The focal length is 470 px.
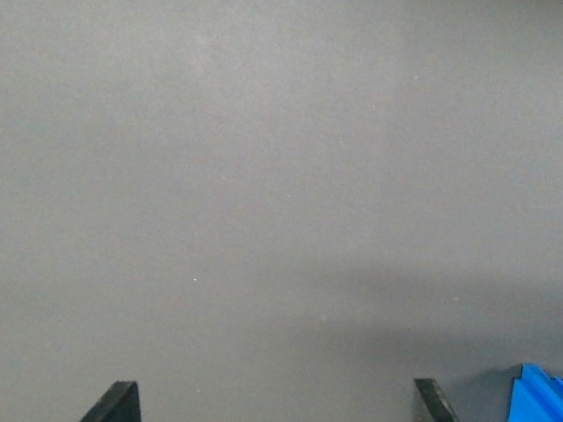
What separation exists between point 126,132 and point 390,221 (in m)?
0.313

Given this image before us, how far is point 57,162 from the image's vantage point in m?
0.547

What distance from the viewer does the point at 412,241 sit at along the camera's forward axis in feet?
1.731

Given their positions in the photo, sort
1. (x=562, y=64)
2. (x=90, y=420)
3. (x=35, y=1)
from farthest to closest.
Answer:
(x=35, y=1)
(x=562, y=64)
(x=90, y=420)

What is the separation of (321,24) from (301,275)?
27.8cm

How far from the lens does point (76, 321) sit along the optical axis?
572mm

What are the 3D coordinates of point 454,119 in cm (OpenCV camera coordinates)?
(19.0, -10.0, 50.7)

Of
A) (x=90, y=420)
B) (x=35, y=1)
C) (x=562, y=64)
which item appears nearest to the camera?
(x=90, y=420)

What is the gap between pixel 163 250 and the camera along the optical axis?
0.552m

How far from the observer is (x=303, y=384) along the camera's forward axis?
0.561 m

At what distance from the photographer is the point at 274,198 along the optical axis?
1.752 feet

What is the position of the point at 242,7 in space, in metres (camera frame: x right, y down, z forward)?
(-0.041, -0.216, 0.508)

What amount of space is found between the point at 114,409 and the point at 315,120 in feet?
1.397

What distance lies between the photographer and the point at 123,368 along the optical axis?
57.6cm

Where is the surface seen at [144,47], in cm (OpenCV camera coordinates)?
(-14.7, -17.7, 52.2)

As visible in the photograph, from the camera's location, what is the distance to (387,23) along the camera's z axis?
499 millimetres

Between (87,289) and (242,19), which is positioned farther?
(87,289)

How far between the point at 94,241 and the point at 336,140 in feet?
0.999

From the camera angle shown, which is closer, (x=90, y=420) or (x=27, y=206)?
(x=90, y=420)

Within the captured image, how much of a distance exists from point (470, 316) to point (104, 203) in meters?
0.449

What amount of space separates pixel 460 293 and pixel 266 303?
0.749ft

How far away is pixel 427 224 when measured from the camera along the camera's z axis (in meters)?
0.524

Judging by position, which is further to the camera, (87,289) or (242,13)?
(87,289)
